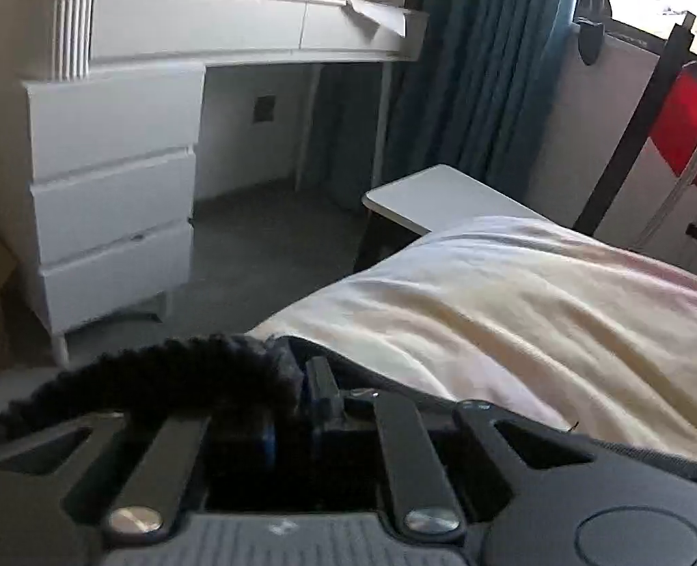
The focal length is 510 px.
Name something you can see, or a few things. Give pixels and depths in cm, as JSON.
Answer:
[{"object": "small white table", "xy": [439, 199], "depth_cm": 109.1}, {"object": "duvet", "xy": [551, 296], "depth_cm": 32.6}]

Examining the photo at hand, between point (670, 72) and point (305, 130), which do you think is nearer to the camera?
point (670, 72)

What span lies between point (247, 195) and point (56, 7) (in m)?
1.238

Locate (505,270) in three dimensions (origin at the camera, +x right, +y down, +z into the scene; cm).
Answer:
(11.4, -0.9, 35.7)

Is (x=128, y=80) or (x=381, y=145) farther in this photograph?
(x=381, y=145)

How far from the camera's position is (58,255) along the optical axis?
85.4 centimetres

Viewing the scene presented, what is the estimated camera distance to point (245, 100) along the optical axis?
163.2cm

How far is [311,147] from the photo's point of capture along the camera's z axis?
6.290ft

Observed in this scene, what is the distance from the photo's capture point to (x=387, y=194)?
3.448 ft

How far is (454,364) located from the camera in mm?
270

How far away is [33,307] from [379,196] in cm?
77.6

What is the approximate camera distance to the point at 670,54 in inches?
24.72

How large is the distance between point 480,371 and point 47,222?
83.2 cm

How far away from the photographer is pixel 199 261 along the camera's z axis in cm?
146.9

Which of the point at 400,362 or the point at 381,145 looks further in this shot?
the point at 381,145

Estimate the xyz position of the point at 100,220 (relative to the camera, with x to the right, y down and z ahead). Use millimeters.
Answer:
(-483, -121, 902)

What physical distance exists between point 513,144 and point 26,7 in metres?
1.385

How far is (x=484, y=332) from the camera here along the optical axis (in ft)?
0.932
